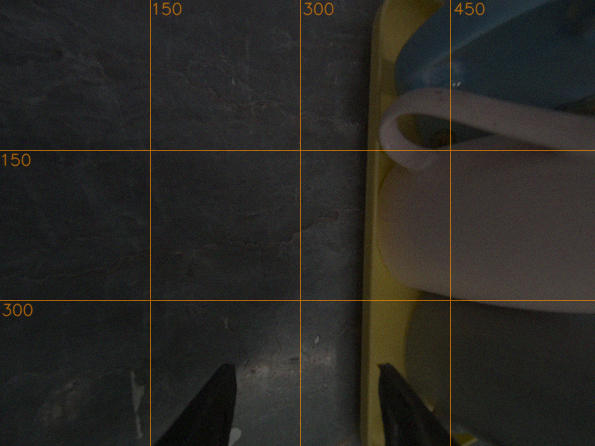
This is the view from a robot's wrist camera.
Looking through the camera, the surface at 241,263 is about 0.120 meters away.
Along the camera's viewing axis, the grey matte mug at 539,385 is 0.106 meters out.
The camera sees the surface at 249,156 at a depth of 0.123 meters.
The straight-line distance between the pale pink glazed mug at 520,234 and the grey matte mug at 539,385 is 0.067 meters.
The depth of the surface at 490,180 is 0.102 meters.
